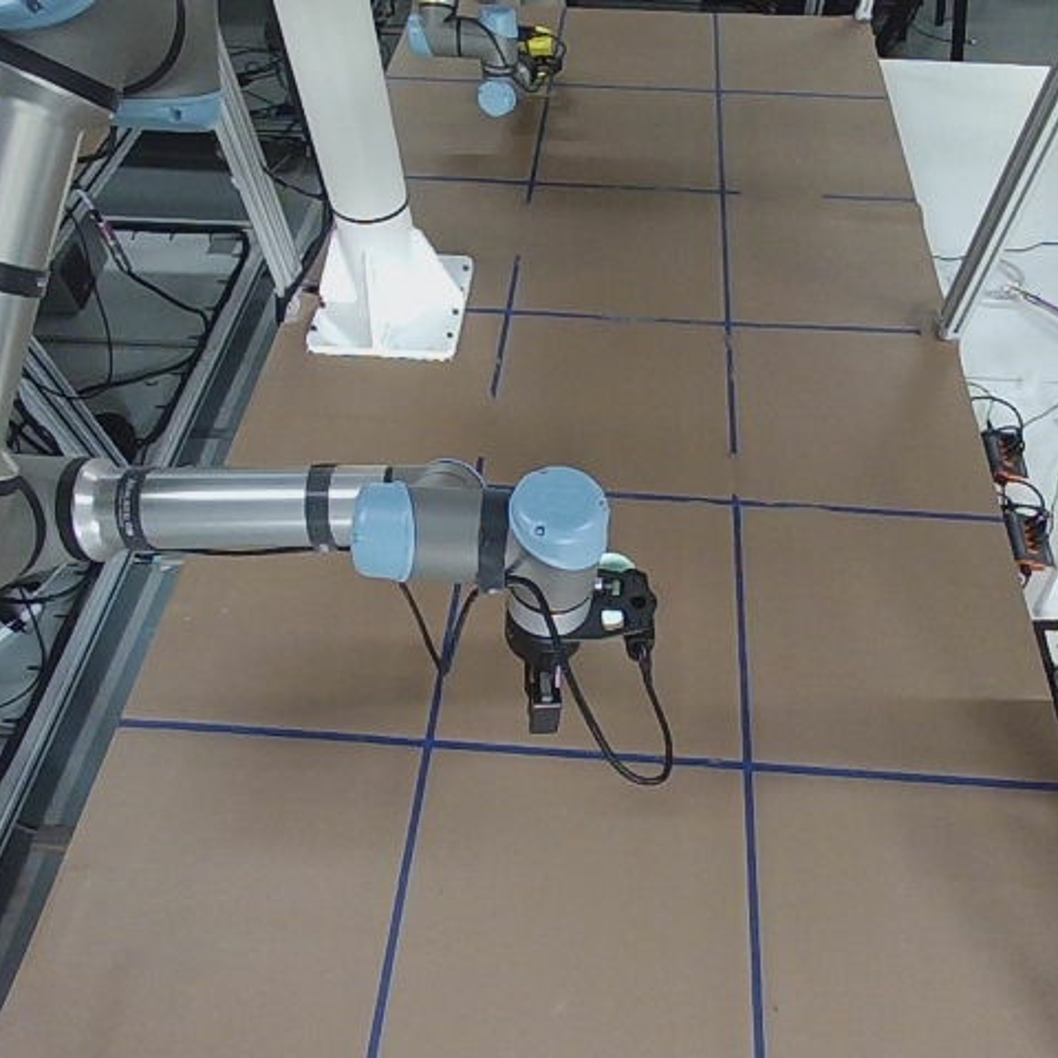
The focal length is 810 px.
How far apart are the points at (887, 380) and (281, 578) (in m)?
1.031
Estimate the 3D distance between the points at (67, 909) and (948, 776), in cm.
104.0
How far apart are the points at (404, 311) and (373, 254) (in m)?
0.126
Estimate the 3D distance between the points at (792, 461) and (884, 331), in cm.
36.3
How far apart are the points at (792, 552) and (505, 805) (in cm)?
54.0
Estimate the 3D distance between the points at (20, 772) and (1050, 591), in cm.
201.0
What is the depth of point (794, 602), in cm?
114.3
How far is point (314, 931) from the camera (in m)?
0.904
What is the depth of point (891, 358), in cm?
142.2
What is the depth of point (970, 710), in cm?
105.3
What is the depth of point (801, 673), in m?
1.083
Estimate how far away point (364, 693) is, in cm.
106.2
